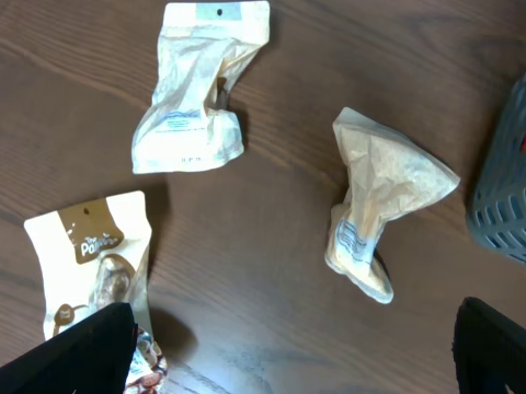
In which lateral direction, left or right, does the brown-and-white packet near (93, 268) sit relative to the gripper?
left
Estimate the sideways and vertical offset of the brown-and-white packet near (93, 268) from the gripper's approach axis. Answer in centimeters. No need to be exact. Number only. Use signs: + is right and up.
(-20, -17)
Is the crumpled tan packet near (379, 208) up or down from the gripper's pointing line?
down
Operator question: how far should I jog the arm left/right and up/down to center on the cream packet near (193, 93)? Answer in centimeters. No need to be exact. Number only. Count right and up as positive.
(-9, +0)
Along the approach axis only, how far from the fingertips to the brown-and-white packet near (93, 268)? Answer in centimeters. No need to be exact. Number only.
24
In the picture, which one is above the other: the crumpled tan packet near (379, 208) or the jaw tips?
the crumpled tan packet near (379, 208)
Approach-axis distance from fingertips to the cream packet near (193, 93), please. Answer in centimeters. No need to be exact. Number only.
33
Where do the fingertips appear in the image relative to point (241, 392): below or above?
above
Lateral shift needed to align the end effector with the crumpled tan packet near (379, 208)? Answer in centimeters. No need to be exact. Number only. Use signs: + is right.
+11
